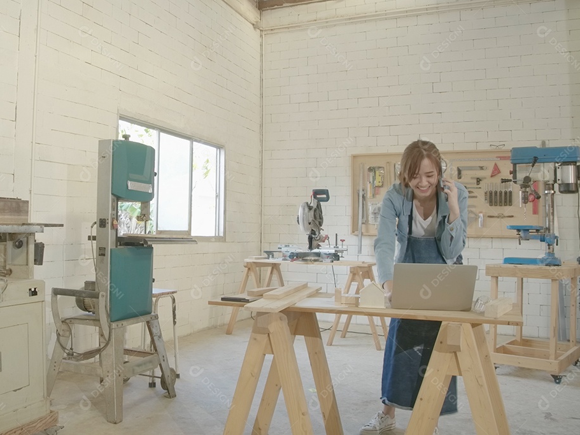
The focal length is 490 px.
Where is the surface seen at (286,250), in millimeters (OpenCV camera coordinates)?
(-42, 345, 5100)

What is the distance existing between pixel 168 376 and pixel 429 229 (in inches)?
77.4

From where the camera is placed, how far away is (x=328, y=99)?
6493 millimetres

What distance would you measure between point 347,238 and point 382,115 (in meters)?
1.63

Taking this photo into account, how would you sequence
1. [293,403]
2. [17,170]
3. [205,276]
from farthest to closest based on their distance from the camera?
1. [205,276]
2. [17,170]
3. [293,403]

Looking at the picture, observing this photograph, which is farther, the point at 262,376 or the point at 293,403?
the point at 262,376

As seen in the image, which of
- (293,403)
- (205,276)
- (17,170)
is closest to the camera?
(293,403)

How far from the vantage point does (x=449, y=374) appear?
2041 millimetres

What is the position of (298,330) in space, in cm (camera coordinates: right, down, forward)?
(4, 58, 249)

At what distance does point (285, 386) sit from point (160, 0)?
4151 mm

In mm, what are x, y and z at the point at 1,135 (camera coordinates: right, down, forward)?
(-1957, -553, 3249)

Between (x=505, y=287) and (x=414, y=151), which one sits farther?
(x=505, y=287)

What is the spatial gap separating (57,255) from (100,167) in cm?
111

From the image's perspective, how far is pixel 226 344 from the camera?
486cm

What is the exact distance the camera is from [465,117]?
19.7 feet

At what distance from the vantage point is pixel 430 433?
6.65 feet

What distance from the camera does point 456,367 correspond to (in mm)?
2034

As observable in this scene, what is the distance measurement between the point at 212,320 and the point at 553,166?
3.85 m

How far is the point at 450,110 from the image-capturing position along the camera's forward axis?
605cm

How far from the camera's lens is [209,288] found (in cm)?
563

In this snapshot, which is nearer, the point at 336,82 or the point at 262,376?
the point at 262,376

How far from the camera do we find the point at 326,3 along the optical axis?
6.55m

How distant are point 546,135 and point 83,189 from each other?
5.02 meters
